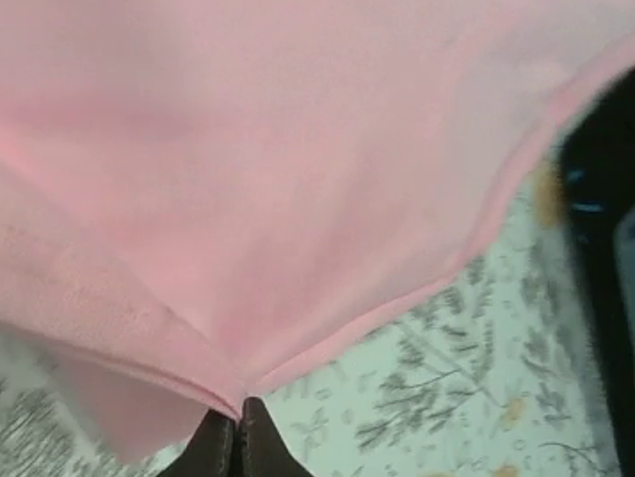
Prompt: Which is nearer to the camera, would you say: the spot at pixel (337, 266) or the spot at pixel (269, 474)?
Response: The spot at pixel (269, 474).

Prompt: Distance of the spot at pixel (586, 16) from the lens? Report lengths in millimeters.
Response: Roughly 339 millimeters from the viewpoint.

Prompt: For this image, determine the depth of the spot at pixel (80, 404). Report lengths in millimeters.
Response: 214 millimeters or so.

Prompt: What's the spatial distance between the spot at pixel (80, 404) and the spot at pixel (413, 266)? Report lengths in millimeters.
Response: Looks like 137 millimeters.

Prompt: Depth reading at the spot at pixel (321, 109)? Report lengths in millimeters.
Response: It's about 257 millimeters away.

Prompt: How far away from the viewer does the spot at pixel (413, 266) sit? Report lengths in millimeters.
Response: I'd estimate 279 millimeters.

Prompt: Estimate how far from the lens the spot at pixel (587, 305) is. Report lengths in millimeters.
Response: That's 377 millimeters.

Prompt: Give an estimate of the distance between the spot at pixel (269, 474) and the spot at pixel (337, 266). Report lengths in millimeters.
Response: Looks like 164 millimeters.

